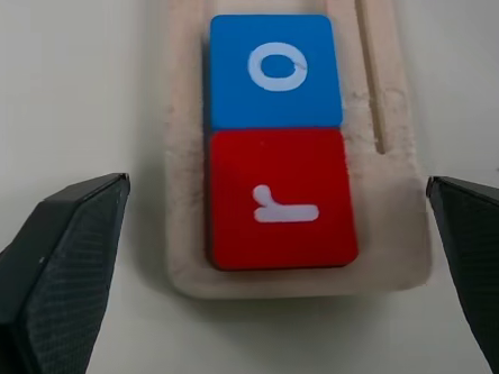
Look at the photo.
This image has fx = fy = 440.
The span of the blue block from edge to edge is 3.0 centimeters.
